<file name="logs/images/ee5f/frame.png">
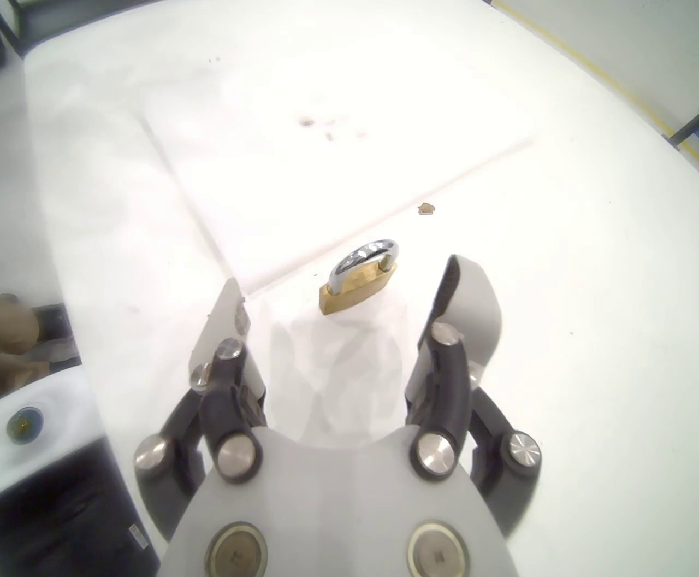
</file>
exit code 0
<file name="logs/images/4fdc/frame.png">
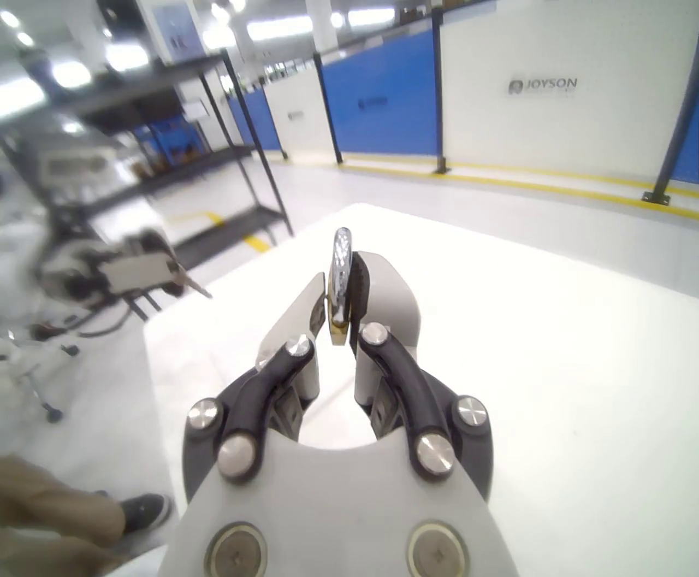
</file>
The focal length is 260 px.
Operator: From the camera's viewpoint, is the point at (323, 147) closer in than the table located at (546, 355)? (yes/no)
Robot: no
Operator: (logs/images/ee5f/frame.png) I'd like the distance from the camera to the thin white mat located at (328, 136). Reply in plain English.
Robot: Seen from the camera, the thin white mat located at (328, 136) lies at a depth of 0.223 m.
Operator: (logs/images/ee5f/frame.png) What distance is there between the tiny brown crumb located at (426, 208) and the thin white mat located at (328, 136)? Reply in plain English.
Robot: The real-world distance between the tiny brown crumb located at (426, 208) and the thin white mat located at (328, 136) is approximately 0.104 m.
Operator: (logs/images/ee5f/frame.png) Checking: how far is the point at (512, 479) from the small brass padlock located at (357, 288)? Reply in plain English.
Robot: The estimated distance from the small brass padlock located at (357, 288) to the point at (512, 479) is 0.105 m.
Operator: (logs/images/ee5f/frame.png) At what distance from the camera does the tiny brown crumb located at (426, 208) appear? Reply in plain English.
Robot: The camera is separated from the tiny brown crumb located at (426, 208) by 0.205 m.
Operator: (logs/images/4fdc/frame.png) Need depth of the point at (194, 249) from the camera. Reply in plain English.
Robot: The point at (194, 249) has a depth from the camera of 1.161 m.
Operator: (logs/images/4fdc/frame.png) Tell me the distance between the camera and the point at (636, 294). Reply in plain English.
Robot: Seen from the camera, the point at (636, 294) lies at a depth of 0.318 m.
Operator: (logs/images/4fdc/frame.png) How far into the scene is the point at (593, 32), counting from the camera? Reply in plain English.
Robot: Measured from the camera, the point at (593, 32) is 1.207 m away.
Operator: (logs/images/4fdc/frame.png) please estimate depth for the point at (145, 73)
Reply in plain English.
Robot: The z-distance from the camera to the point at (145, 73) is 0.804 m.
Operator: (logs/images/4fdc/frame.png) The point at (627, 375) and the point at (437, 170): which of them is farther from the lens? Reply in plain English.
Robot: Measured from the camera, the farther of the point at (627, 375) and the point at (437, 170) is the point at (437, 170).
